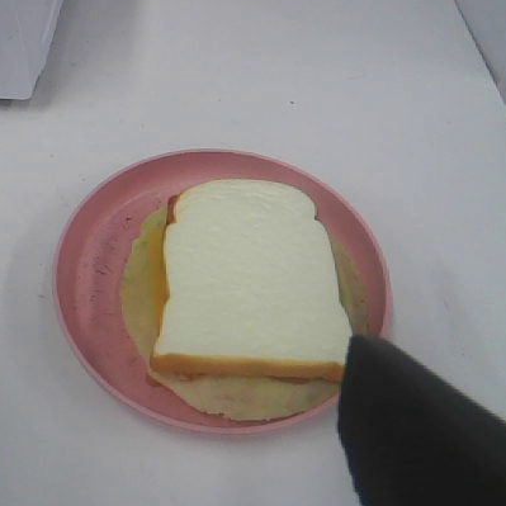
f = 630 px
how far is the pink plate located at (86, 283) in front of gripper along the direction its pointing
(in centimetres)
The pink plate located at (86, 283) is 27 centimetres ahead.
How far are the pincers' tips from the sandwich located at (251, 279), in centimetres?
Something like 25 centimetres.
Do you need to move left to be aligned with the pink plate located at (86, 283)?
Yes
